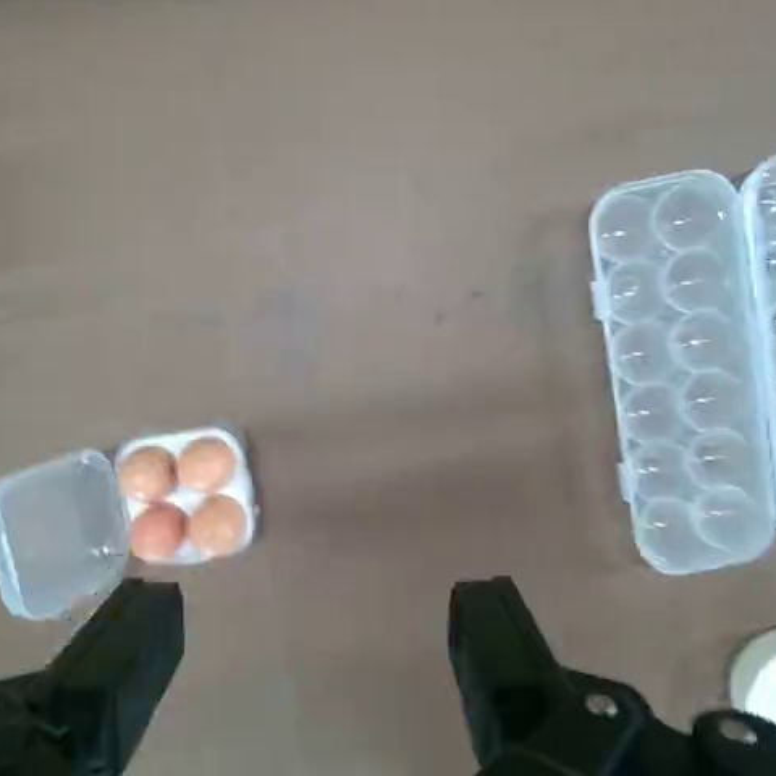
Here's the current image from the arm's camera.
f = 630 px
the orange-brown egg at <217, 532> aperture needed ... 4.3cm
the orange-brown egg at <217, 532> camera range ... 46.9cm
